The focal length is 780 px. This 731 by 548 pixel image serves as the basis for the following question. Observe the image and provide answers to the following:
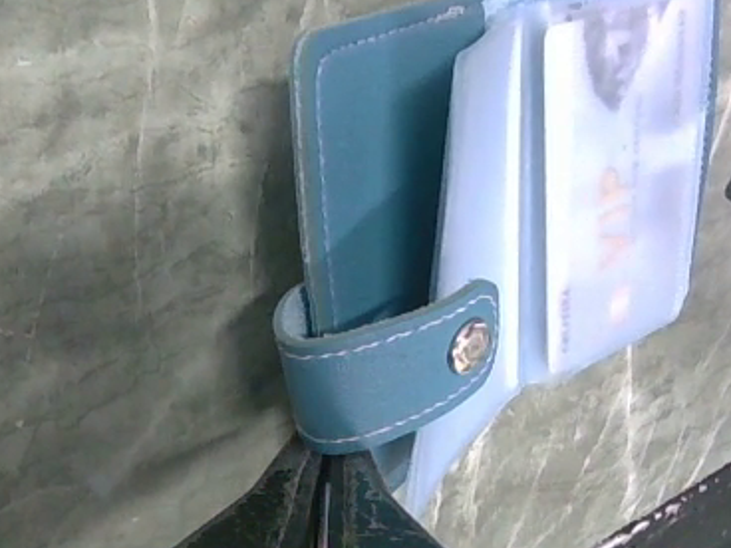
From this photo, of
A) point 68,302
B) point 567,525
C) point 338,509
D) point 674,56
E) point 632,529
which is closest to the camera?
point 338,509

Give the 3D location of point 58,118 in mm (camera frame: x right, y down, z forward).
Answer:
(-48, -24, 123)

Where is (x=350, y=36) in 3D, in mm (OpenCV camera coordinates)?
(-2, -36, 123)

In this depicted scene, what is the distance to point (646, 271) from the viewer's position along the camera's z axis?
8.36 inches

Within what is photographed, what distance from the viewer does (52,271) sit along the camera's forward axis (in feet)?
0.42

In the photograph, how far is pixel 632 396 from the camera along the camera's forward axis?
25.7cm

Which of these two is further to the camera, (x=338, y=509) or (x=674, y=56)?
(x=674, y=56)

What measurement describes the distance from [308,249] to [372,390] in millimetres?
24

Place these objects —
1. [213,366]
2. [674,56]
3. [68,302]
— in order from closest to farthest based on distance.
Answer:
[68,302] → [213,366] → [674,56]

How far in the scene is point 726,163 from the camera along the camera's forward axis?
0.25 meters

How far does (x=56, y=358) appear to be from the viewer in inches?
5.18

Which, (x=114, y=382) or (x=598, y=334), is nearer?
(x=114, y=382)

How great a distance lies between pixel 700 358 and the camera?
279mm

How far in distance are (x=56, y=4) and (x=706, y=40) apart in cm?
15.7

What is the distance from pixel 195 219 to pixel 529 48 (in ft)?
0.25

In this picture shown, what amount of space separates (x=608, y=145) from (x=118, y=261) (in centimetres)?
11.7

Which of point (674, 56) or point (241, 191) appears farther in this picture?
point (674, 56)

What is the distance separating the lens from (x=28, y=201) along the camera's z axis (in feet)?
0.40

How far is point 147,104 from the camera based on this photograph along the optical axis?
5.17 inches

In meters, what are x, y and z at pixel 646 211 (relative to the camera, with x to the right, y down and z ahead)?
(0.073, -0.016, 0.205)

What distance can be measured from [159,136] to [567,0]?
90 millimetres

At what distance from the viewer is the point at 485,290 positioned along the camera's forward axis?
0.415ft

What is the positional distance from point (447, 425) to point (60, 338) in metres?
0.07
